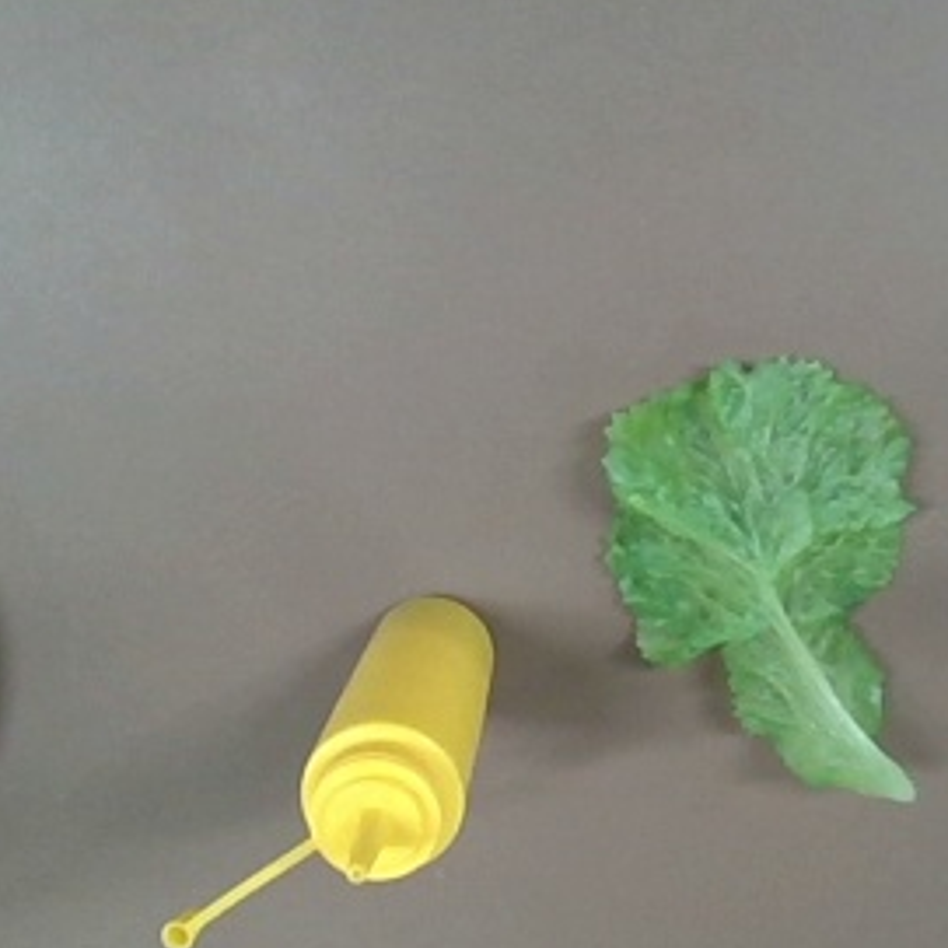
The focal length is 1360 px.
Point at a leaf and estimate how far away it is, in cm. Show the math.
Location: (753, 477)
Edge pixels: (760, 365), (760, 736)
Apparent span = 736 - 365 = 371 px
Actual span ≈ 13.8 cm
Distance = focal length * actual span / apparent span = 1360 * 13.8 / 371 = 50.6 cm
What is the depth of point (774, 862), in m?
0.542
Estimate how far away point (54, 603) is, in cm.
52.8
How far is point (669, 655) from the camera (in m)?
0.510
